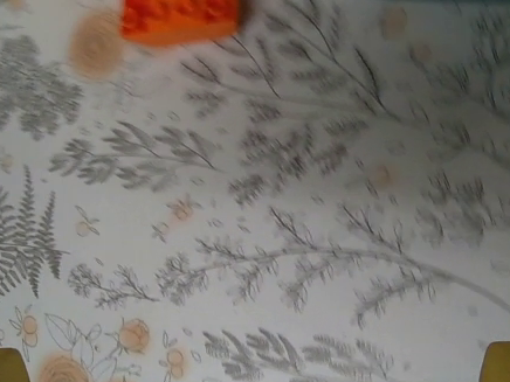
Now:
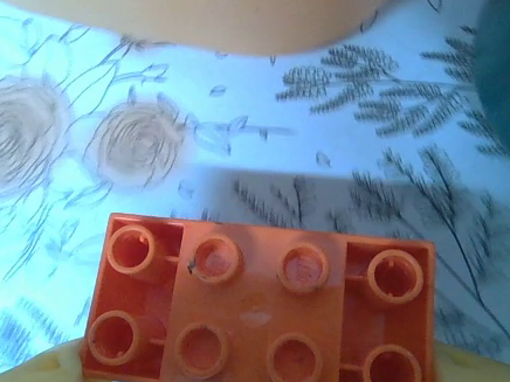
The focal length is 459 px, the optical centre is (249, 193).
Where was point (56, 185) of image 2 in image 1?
[125, 62]
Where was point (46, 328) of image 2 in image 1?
[134, 131]
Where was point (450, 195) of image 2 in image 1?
[316, 10]
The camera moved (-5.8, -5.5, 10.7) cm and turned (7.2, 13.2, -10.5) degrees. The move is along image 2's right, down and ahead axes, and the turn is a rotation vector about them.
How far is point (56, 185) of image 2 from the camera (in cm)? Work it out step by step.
Same point in image 1: (125, 62)
Lens distortion: small
Without the rotation = (125, 62) rotated by (-7.2, -13.2, 10.5) degrees = (32, 83)
Parallax in y = 83 - 185 = -102 px
Pixels from centre = 83 - 193 = -110 px
Depth = (focal length × move down - pixels from centre × move ahead) / parallax = (459 × (-5.5) - (-110) × 10.7) / (-102) = (-2524.5 - (-1177)) / (-102) = -1347.5 / (-102) = 13.2 cm
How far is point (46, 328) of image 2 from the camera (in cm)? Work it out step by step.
Same point in image 1: (134, 131)
Lens distortion: small
Without the rotation = (134, 131) rotated by (-7.2, -13.2, 10.5) degrees = (25, 155)
Parallax in y = 155 - 328 = -173 px
Pixels from centre = 155 - 193 = -38 px
Depth = (focal length × move down - pixels from centre × move ahead) / parallax = (459 × (-5.5) - (-38) × 10.7) / (-173) = (-2524.5 - (-406.6)) / (-173) = -2117.9 / (-173) = 12.2 cm
